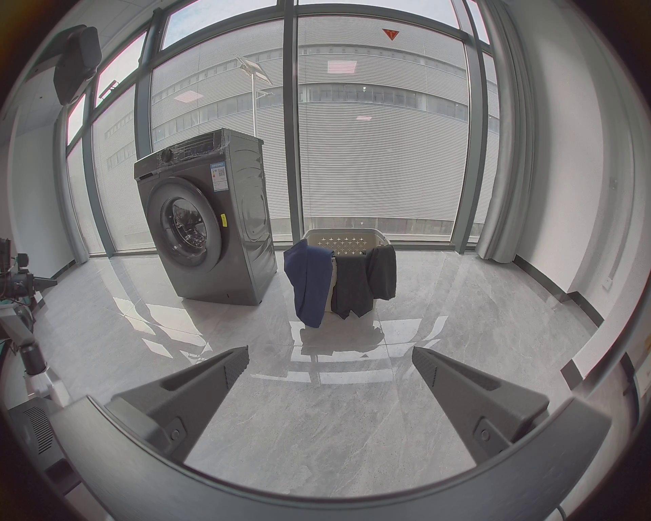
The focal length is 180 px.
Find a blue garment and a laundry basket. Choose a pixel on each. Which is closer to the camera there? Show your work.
Blue garment: pixel (308, 265), depth ≈ 67.4 cm
Laundry basket: pixel (344, 241), depth ≈ 92.8 cm
Depths: 67.4 < 92.8
Closer: blue garment
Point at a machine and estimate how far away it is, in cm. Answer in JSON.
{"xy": [202, 190], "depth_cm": 59.4}
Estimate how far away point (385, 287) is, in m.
0.693
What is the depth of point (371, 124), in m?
1.097
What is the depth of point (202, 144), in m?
0.503
